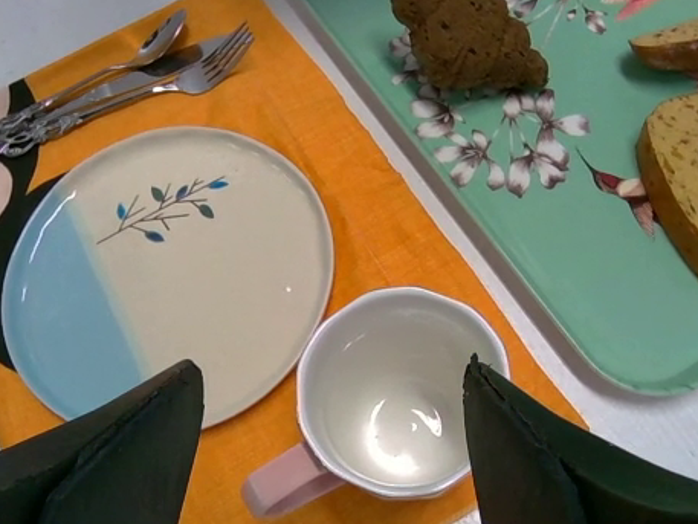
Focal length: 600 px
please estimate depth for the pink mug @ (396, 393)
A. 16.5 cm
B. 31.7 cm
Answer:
B
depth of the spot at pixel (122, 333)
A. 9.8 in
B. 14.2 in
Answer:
B
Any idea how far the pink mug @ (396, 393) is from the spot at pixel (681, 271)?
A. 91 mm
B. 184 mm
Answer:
B
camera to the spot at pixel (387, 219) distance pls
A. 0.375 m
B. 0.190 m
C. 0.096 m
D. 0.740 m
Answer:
A
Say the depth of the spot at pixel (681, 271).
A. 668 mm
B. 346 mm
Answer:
B
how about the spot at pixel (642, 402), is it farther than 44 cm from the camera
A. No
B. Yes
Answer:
A
